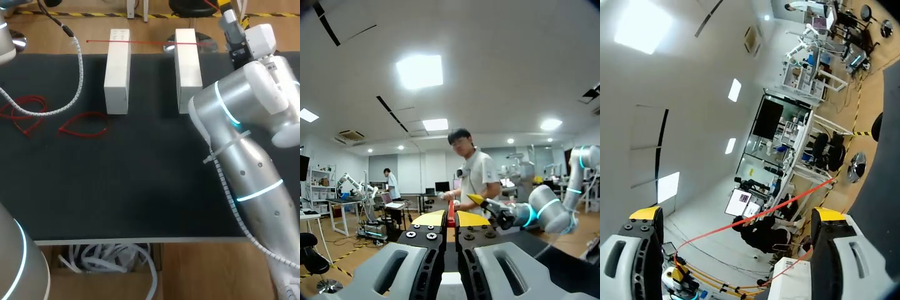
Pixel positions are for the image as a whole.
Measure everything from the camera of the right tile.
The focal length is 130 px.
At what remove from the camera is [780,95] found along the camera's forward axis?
17.035 feet

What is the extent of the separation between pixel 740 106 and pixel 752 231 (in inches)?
143.03

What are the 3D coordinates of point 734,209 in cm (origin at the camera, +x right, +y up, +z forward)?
(-28.4, -115.9, 239.5)

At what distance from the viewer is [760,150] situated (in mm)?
5130

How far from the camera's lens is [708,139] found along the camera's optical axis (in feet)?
10.246

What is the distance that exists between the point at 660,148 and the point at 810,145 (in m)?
3.219

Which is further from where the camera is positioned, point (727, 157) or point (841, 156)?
point (727, 157)

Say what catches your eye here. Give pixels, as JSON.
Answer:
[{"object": "red tape", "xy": [784, 203]}]

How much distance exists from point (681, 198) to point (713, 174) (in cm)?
151.7

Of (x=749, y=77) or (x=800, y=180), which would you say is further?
(x=749, y=77)

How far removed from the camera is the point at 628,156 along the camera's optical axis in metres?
1.153

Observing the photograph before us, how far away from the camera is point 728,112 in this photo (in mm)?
3530

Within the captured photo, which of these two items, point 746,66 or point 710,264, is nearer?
point 710,264

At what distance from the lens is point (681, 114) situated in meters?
1.930

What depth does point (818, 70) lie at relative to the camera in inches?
77.19

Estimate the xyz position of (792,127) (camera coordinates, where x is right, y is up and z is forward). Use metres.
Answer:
(0.646, 0.337, 1.923)

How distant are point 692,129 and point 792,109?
4354 millimetres

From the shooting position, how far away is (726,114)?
346.7cm
